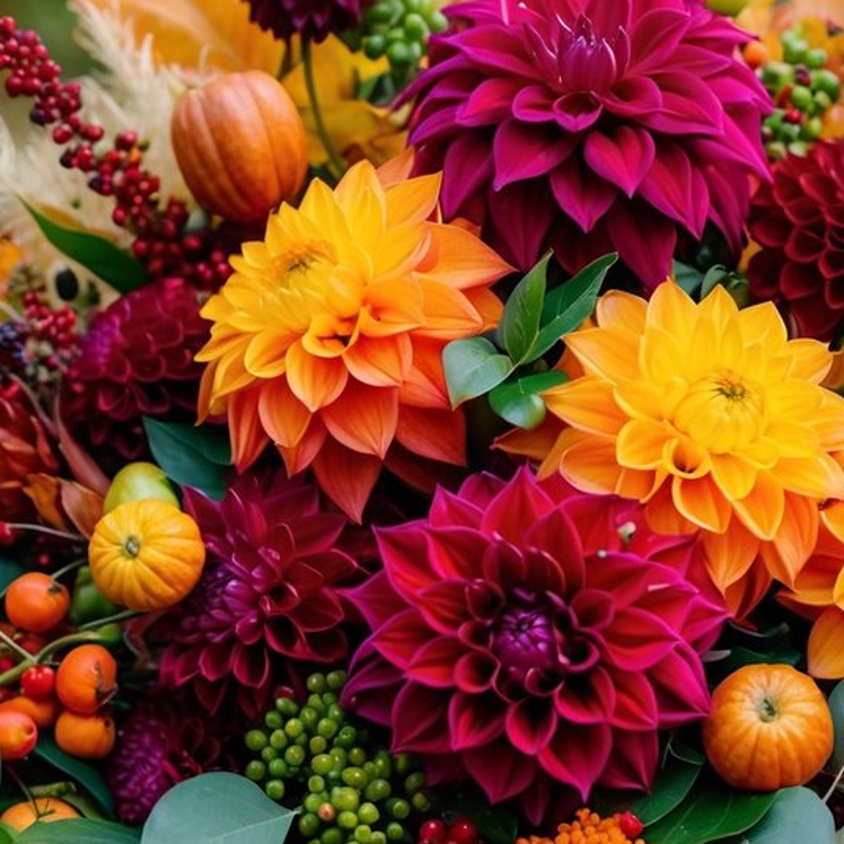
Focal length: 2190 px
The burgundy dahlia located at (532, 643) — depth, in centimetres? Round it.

72 cm

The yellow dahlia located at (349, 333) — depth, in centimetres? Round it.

77 cm

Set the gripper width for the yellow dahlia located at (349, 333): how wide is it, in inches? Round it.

4 in

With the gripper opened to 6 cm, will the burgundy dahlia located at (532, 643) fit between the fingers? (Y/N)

N

